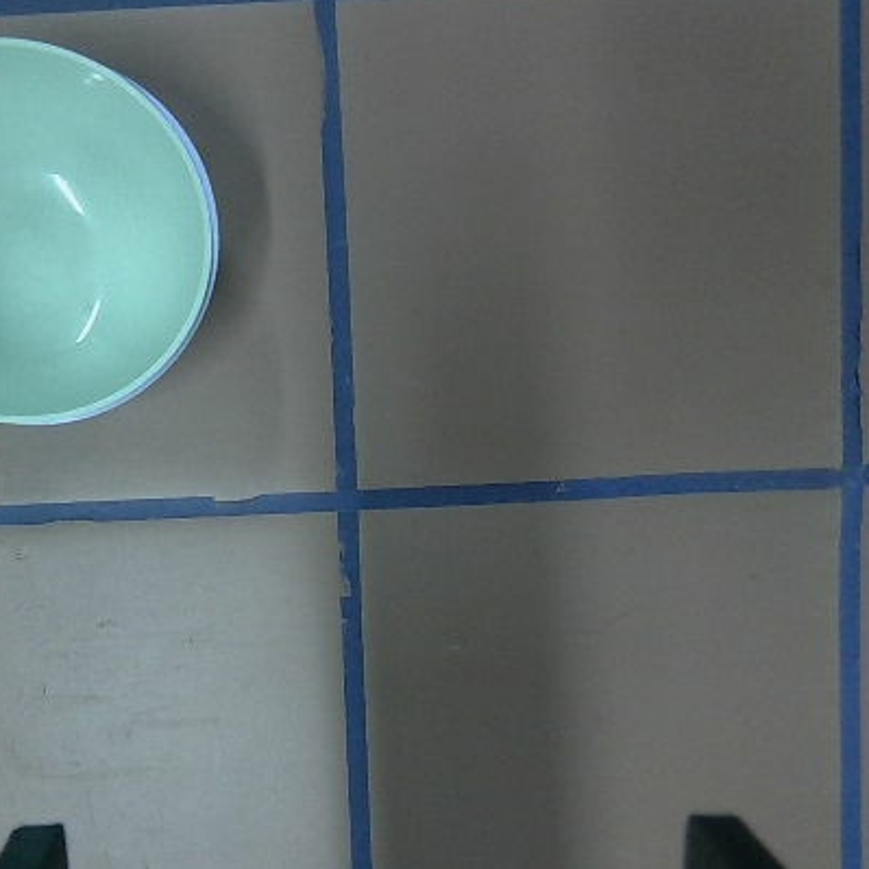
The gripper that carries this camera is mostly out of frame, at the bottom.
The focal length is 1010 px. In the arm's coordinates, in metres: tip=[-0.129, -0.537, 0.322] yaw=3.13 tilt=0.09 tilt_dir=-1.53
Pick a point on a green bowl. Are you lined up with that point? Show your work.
Green bowl: at (11, 216)
Going straight down, the gripper lands at: (326, 584)
Error right in the picture ≈ -0.142 m
Error up in the picture ≈ 0.176 m
Picture right, in the arm's axes = (cos(yaw), sin(yaw)) = (cos(3.13), sin(3.13)) = (-1.000, 0.012)
Picture up, in the arm's axes = (-sin(yaw), cos(yaw)) = (-0.012, -1.000)
Move = error right × picture right + error up × picture up = -0.142 × (-1.000, 0.012) + 0.176 × (-0.012, -1.000) = (0.140, -0.178) m
Target = tip + move = (-0.129, -0.537) + (0.140, -0.178) = (0.011, -0.715) m
Distance to move = √(0.140² + (-0.178)²) = 0.226 m
Lined up (within 0.02 m)? 0.226 ≥ 0.02, so no
